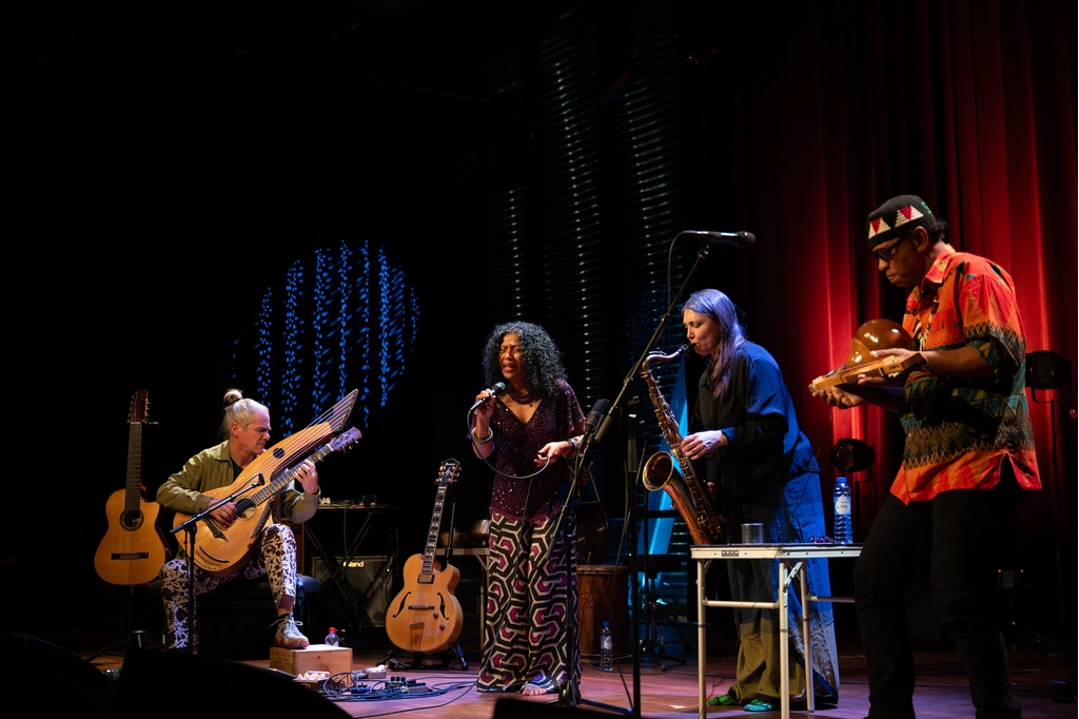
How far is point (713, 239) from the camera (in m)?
3.67
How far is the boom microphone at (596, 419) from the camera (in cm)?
389.9
